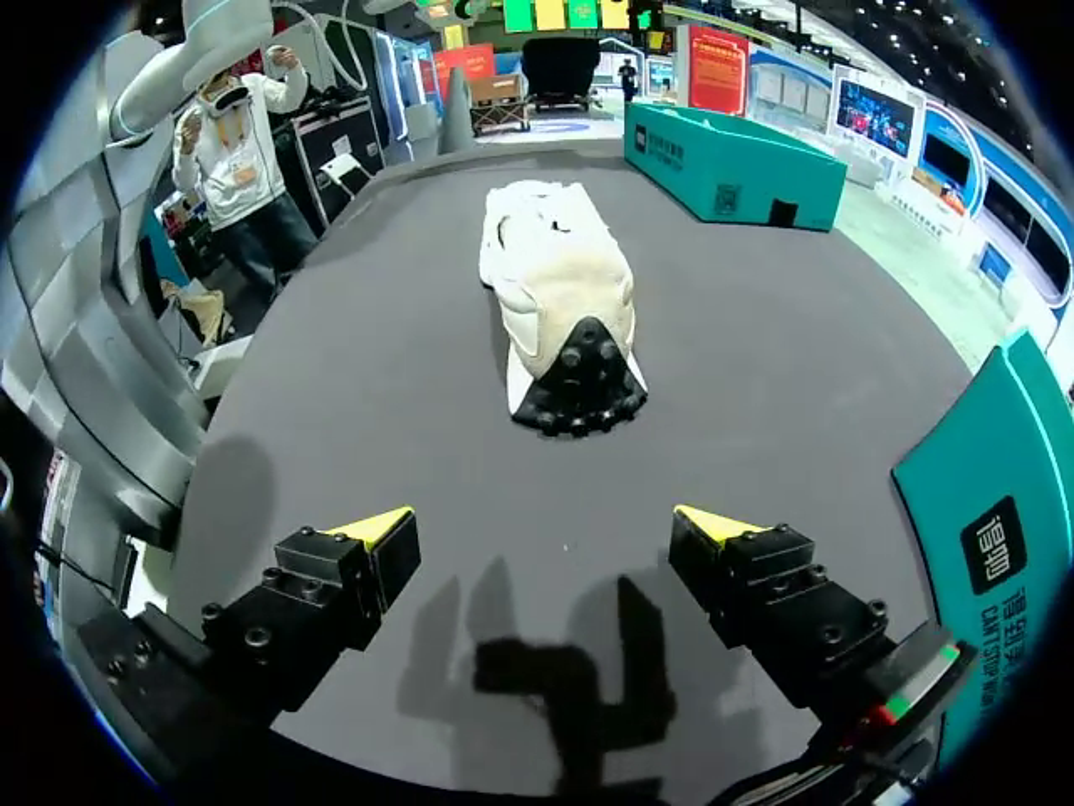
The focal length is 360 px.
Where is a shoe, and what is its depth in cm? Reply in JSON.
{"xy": [554, 284], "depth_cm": 16.7}
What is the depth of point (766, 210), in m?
0.413
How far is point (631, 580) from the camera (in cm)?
16.5
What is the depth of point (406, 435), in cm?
23.6
